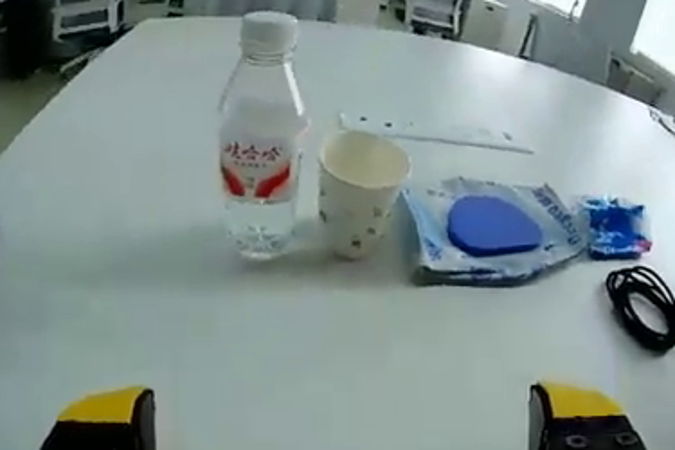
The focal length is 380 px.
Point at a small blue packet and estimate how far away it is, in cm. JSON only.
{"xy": [616, 220], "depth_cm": 38.0}
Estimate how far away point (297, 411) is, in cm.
20.6
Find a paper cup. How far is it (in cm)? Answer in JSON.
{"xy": [364, 170], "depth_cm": 28.4}
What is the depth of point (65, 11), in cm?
176.7
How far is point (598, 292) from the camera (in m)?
0.32
